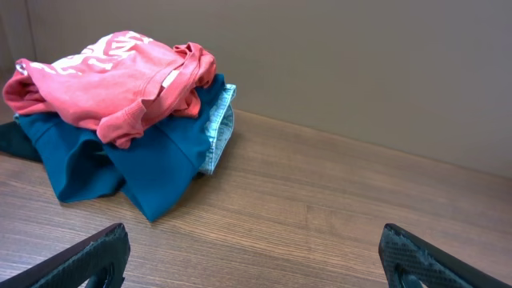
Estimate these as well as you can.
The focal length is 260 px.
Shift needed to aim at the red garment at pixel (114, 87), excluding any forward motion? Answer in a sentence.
The lateral and vertical move bringing the gripper in line with the red garment at pixel (114, 87) is 15.4 centimetres left and 0.4 centimetres up.
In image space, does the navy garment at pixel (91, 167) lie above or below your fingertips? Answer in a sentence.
The navy garment at pixel (91, 167) appears above the fingertips in the camera image.
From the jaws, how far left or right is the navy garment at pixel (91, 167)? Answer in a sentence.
In the left-right direction, the navy garment at pixel (91, 167) is displaced from the claw by 18.7 centimetres left.
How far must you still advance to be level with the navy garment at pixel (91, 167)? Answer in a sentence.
In the pointing direction, the distance still to close between the jaws and the navy garment at pixel (91, 167) is 18.0 centimetres.
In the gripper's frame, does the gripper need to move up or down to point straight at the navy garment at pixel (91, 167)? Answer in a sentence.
In the gripper's own frame, pointing straight at the navy garment at pixel (91, 167) requires the gripper to move down.
